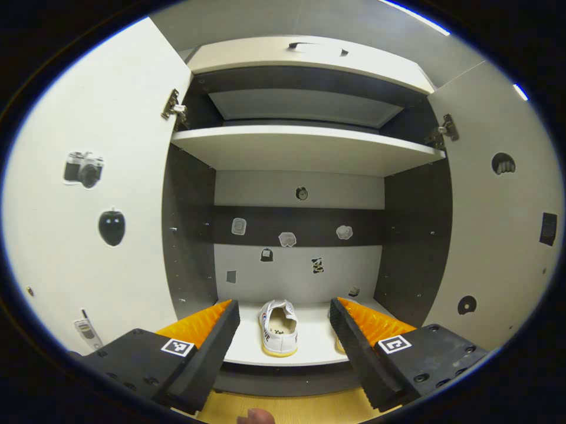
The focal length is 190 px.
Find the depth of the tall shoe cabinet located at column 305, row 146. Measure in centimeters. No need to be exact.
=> 31 centimeters
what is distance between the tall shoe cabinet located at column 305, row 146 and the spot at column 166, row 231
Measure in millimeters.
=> 289 millimeters
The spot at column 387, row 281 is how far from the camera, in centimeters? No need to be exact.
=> 44 centimeters
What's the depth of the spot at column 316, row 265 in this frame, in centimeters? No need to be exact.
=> 51 centimeters
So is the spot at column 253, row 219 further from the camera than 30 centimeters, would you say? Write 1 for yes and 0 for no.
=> 1
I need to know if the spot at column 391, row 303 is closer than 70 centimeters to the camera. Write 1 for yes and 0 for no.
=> 1
